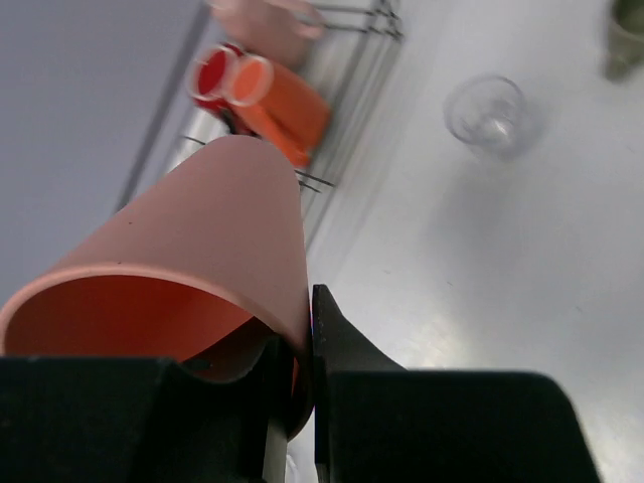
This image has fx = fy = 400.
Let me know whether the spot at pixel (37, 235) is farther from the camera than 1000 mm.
No.
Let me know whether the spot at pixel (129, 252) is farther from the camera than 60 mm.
Yes.
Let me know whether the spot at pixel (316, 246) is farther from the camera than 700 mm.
No.
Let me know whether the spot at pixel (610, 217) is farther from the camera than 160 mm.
Yes.
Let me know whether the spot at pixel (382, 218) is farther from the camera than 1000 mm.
No.
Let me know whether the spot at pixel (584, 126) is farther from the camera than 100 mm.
Yes.
